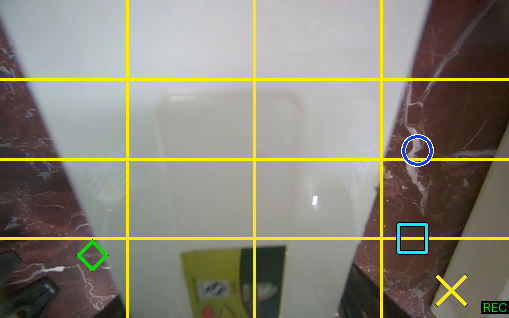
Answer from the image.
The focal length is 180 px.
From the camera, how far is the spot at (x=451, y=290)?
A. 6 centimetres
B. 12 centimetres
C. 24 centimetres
C. 24 centimetres
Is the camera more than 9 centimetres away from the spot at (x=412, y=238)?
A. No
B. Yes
B. Yes
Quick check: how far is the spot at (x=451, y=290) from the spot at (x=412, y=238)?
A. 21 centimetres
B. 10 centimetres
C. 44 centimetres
B. 10 centimetres
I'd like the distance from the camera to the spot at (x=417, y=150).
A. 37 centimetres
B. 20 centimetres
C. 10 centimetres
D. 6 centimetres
B. 20 centimetres
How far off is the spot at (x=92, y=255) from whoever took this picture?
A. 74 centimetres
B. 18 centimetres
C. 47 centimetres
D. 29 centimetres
B. 18 centimetres
